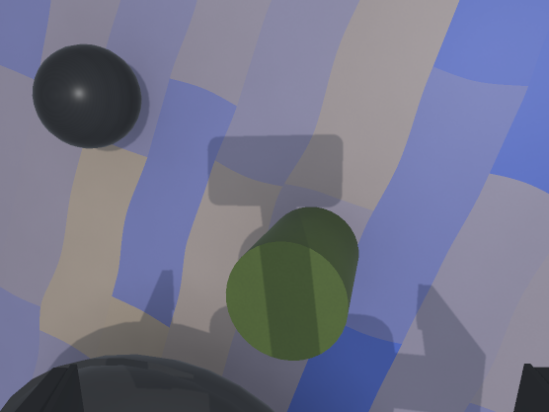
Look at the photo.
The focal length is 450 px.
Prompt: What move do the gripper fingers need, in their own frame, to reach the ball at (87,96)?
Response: Left by 74 millimetres, up by 59 millimetres, forward by 86 millimetres

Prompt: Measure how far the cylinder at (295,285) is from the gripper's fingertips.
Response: 39 millimetres

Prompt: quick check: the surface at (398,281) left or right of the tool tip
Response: Right

